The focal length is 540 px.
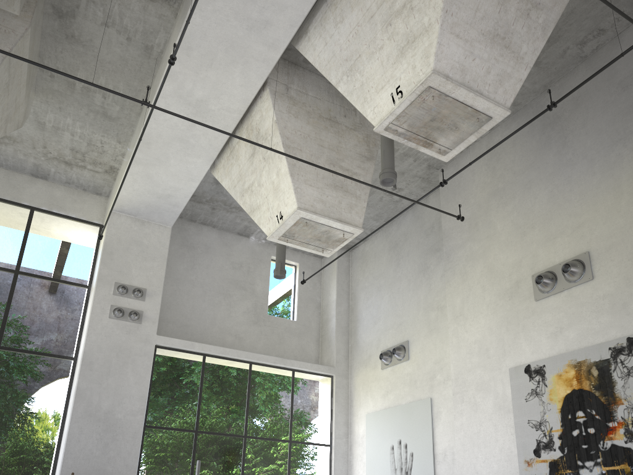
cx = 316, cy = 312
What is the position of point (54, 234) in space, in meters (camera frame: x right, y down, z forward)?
(-12.81, -3.83, 26.57)

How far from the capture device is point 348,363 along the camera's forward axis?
14.2m

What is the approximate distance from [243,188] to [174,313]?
4.55 meters

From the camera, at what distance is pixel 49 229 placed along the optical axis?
2631 cm

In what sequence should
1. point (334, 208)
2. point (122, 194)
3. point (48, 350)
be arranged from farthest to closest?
point (48, 350)
point (122, 194)
point (334, 208)

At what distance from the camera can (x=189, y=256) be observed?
45.0ft

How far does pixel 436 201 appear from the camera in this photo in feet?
40.5

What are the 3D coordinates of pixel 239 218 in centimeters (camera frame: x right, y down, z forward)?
(-196, -241, 1384)

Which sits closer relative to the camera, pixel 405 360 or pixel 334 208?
pixel 334 208

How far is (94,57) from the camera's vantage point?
9110 mm

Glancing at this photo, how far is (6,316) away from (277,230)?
21.1 ft

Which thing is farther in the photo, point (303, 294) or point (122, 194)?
point (303, 294)

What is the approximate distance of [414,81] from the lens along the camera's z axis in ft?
20.0

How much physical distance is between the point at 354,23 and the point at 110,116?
225 inches

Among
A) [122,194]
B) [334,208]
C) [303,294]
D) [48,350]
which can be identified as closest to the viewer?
[334,208]

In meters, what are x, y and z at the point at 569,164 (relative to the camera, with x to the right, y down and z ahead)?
(4.05, -2.38, 8.71)

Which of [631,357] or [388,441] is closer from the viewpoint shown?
[631,357]

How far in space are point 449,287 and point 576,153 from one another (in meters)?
3.25

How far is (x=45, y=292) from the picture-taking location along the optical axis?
29731 millimetres

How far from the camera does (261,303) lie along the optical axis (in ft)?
47.1

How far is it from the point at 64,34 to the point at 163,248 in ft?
16.1

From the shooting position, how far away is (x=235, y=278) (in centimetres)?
1419

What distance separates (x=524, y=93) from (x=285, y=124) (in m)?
4.35
